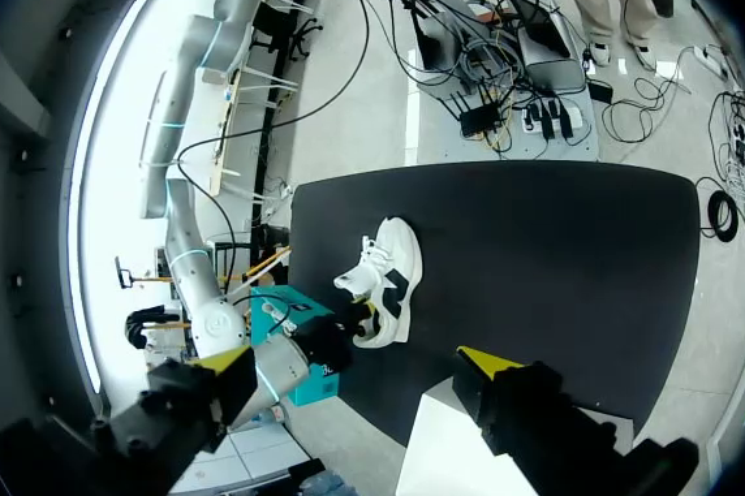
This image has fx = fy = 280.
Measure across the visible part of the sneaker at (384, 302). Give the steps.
Actual size ≈ 23.2 cm
Edges: (370, 240), (394, 341)
Apparent size = √((394 − 370)² + (341 − 240)²) = 104 px
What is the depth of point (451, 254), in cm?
51.8
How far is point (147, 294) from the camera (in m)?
2.71
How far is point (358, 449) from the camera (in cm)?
193.2
